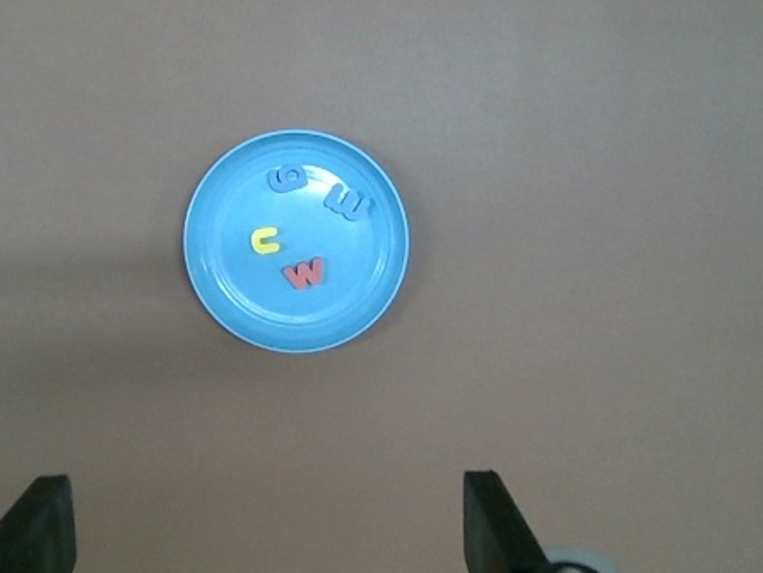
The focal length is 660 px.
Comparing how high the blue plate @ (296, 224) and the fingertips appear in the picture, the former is higher.
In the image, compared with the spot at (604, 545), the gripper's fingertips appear higher.
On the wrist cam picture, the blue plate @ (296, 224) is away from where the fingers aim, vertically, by 23 mm up.
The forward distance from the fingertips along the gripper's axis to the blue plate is 440 mm.
